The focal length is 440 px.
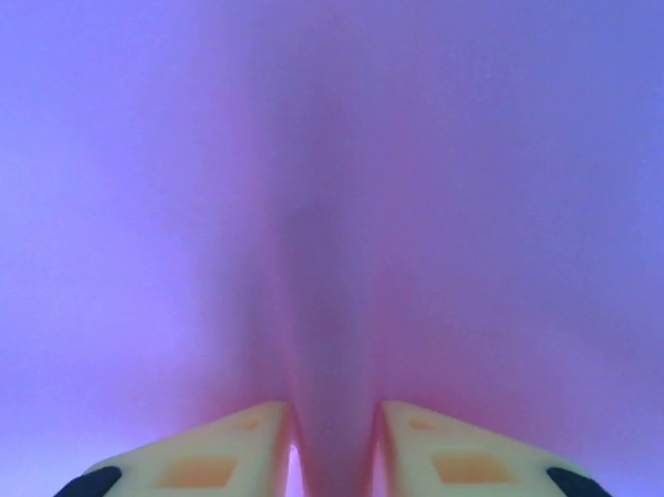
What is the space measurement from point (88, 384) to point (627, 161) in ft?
0.365

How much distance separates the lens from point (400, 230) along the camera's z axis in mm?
80

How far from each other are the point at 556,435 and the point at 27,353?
0.368 ft

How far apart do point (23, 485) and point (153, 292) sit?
59 mm

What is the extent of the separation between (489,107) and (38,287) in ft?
0.290

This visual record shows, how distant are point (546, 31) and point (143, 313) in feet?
0.283

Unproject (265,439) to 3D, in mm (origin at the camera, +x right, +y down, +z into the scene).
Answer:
(-11, 32, 72)

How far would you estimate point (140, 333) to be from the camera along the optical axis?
85 mm

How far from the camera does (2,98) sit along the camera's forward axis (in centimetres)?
7.2

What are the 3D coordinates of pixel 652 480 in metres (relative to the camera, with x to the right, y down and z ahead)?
(0.074, 0.053, 0.098)

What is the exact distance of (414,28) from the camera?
6.9 centimetres

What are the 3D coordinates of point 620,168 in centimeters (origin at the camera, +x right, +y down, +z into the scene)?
(5.1, -1.4, 7.6)

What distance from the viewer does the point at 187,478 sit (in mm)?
69

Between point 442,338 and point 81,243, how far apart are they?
71mm

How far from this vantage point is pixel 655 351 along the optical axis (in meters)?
0.087

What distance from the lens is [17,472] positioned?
0.095m

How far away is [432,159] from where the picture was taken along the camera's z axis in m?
0.076

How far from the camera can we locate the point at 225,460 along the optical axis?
6.8cm
